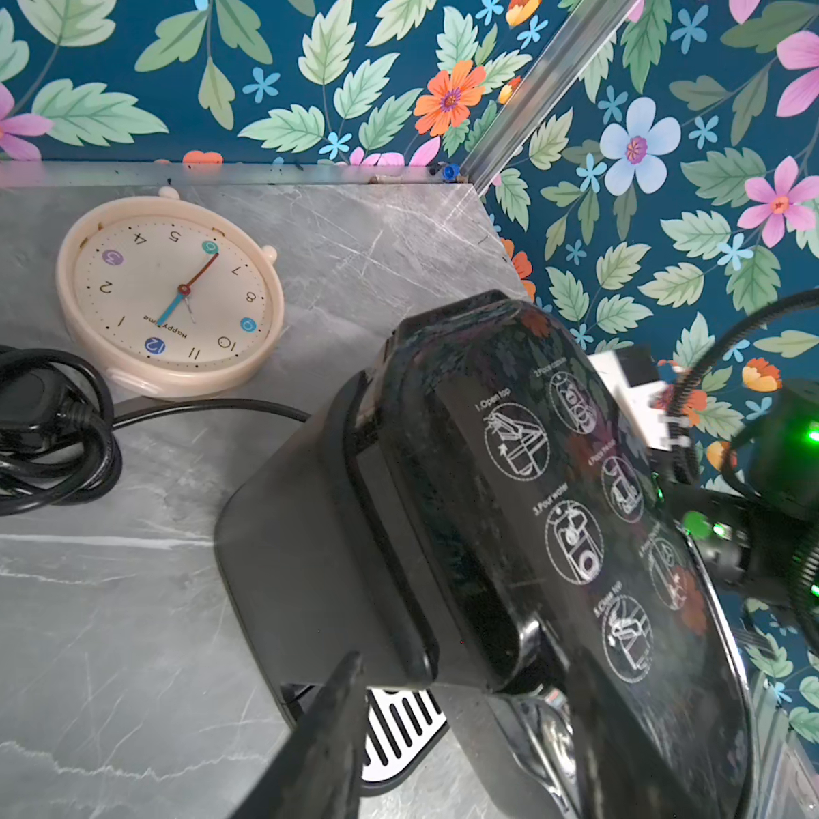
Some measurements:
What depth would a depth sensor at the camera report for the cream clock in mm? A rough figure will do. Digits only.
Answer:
297
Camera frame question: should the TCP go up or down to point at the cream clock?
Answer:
up
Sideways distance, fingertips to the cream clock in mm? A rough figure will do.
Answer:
left: 199
